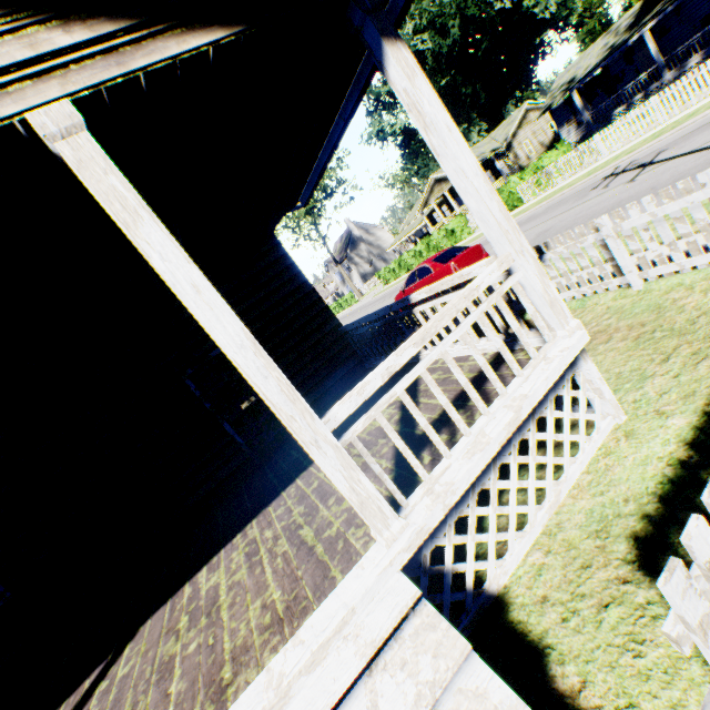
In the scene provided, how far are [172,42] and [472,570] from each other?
4.33 meters

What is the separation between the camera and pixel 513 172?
3738 centimetres

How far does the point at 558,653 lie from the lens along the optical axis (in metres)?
2.32

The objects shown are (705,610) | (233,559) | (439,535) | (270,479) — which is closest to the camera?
(705,610)

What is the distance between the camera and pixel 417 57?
64000 millimetres

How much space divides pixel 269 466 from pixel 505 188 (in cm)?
2343

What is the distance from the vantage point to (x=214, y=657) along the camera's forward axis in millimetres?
2855

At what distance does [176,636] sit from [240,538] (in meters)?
1.14

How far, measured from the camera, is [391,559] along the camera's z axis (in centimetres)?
240

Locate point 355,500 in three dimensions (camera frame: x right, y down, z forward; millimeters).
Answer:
(4, 1014, 2467)

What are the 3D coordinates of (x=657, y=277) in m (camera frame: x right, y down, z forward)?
(4.40, -1.12, 5.16)

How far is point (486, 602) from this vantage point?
286cm

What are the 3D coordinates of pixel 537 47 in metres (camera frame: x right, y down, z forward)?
(34.02, -57.40, 66.19)

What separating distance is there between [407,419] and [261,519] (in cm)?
230

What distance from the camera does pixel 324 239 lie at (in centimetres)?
5150

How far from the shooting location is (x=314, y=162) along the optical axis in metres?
5.42

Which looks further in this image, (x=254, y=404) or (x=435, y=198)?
(x=435, y=198)

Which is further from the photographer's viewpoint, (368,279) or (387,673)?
(368,279)

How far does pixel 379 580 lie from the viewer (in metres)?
2.36

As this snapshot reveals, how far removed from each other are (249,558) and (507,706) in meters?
2.92

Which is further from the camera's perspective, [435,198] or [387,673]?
[435,198]

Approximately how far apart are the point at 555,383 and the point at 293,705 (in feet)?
10.4

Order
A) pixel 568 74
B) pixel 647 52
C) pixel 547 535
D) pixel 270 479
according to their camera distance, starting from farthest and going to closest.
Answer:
pixel 568 74
pixel 647 52
pixel 270 479
pixel 547 535
